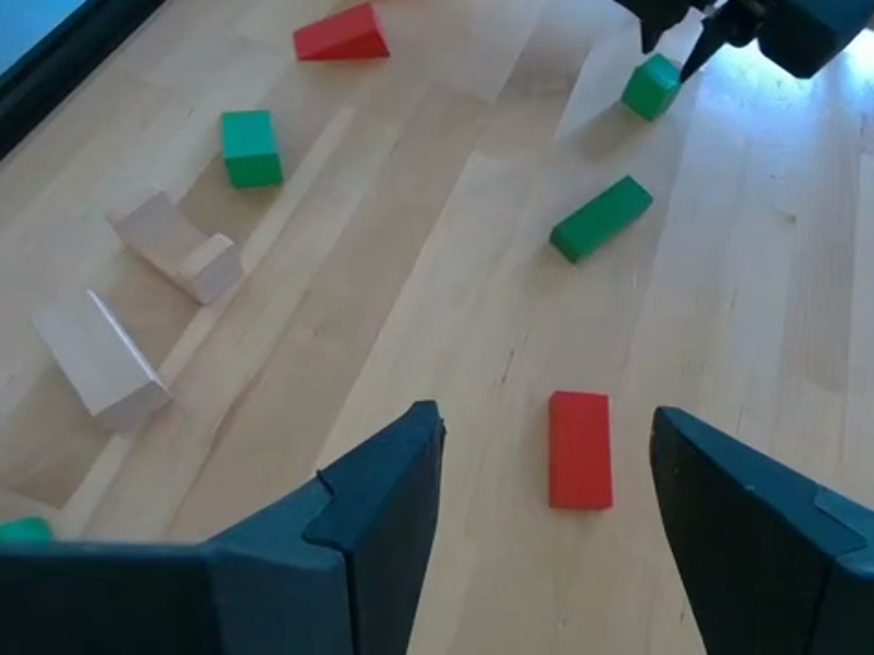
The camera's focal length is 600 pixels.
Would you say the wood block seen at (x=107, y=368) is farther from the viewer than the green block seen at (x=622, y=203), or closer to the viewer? closer
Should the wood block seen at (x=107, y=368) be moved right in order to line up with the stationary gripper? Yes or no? yes
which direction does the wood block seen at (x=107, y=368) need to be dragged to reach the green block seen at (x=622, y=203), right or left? right
